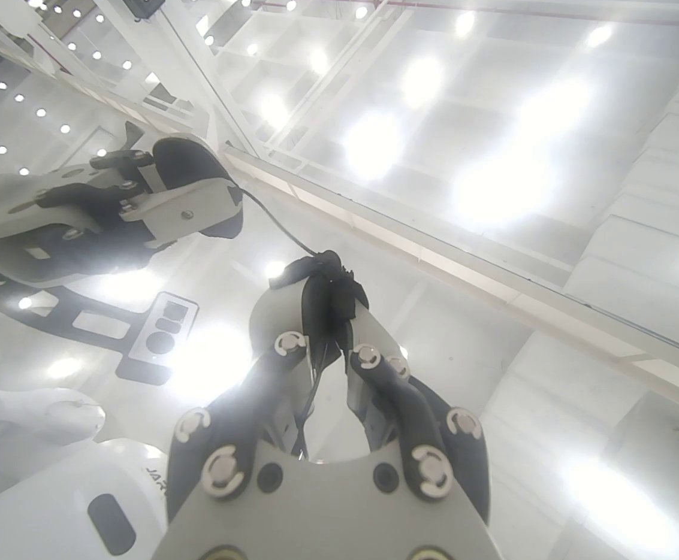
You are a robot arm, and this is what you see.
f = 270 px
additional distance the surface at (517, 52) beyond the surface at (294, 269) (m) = 3.59
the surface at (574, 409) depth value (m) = 2.16
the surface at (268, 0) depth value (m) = 4.79
